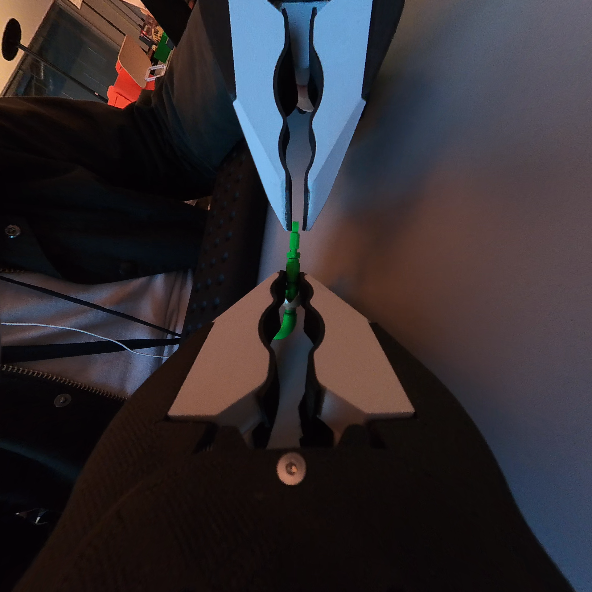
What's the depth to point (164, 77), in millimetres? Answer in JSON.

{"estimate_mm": 279}

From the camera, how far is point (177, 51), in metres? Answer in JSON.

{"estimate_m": 0.247}

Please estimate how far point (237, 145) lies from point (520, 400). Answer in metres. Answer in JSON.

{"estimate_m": 0.311}

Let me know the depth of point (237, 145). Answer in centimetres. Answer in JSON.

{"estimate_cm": 27.5}

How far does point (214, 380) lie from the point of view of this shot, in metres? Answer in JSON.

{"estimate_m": 0.073}

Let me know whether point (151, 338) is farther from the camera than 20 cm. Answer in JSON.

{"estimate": true}

